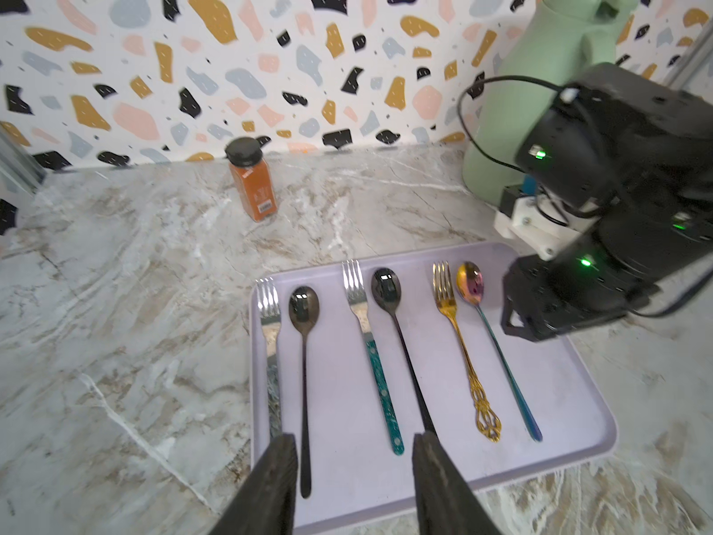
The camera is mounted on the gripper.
The spot at pixel (332, 68) has a depth from the camera of 0.470 metres.
The spot at pixel (186, 31) has a depth from the camera of 0.407 metres.
The spot at pixel (481, 448) has a depth from the camera of 0.300 metres.
The spot at pixel (407, 183) has a depth from the camera of 0.515 metres.
The spot at pixel (609, 51) has a depth from the camera of 0.315 metres.
The spot at pixel (145, 474) has a depth from the camera of 0.282 metres.
The distance between the lens and the spot at pixel (470, 494) is 0.066 metres.
Measured in 3D, the distance from the spot at pixel (407, 183) to the spot at pixel (186, 31) is 0.369 metres.
